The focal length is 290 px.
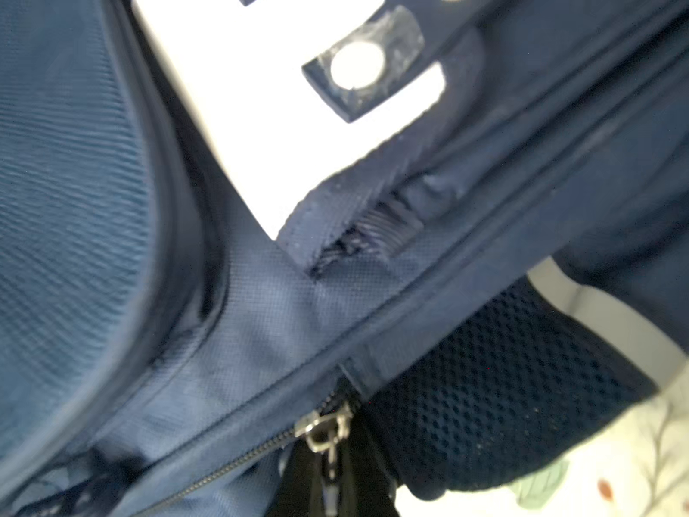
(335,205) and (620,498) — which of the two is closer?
(335,205)

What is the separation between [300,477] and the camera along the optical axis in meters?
0.07

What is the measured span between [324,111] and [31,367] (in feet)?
0.27

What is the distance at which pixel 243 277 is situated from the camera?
0.07 m

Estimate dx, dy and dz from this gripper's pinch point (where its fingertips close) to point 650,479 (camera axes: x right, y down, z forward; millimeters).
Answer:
(141, 44, 41)

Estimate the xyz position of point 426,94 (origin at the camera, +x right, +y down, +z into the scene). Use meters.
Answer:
(0.017, -0.033, 0.062)

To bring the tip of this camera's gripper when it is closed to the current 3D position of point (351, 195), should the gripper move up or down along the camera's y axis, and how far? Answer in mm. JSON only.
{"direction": "up", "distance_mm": 61}

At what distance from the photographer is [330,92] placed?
0.07 m

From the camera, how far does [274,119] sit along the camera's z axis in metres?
0.07

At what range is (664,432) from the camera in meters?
0.14

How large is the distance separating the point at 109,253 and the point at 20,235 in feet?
0.10

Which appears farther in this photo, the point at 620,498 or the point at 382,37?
the point at 620,498

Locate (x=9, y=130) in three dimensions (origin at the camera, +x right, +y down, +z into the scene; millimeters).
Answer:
(-95, -34, 78)

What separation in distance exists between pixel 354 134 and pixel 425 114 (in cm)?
1.5

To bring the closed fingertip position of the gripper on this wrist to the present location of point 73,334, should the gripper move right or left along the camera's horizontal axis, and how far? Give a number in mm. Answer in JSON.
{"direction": "left", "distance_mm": 52}

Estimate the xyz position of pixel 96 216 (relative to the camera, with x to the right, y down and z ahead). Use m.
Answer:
(-0.056, -0.009, 0.063)

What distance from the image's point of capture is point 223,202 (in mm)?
71

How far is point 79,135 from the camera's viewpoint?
0.233 feet

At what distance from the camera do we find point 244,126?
73 mm

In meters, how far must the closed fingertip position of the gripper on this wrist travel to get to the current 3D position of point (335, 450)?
0.02

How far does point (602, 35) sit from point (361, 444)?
10.1 cm

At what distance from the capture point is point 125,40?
76 mm

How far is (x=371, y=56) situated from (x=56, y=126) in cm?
8.4
